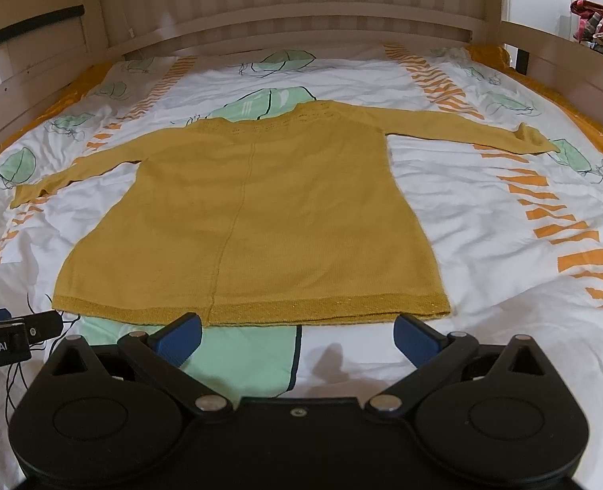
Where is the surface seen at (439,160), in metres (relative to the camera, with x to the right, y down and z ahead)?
(0.190, -0.116, 0.366)

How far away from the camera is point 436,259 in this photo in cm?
24.2

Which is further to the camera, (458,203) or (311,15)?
(311,15)

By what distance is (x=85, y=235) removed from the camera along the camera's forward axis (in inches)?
12.54

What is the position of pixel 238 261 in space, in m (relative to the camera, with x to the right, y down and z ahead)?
(-0.057, 0.015, 0.264)

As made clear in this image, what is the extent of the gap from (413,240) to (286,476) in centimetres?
24.8

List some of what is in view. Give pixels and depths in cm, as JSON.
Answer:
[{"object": "mustard-yellow knit sweater", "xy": [256, 217], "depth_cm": 30.8}, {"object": "pale wooden headboard", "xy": [296, 22], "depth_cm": 102.8}, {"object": "white quilt", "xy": [495, 225], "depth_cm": 26.5}]

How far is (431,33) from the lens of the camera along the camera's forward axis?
0.987 metres

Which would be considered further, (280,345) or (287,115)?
(287,115)

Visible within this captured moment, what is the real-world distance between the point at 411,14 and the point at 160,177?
124.1 cm

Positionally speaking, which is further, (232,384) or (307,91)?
(307,91)

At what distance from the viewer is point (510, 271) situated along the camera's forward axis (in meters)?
0.221

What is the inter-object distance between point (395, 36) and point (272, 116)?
924mm

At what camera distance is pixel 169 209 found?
34.1 centimetres

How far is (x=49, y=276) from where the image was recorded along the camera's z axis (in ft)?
0.889

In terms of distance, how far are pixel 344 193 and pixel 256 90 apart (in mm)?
488

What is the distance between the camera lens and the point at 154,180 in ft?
1.307

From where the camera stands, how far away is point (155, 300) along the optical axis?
243mm
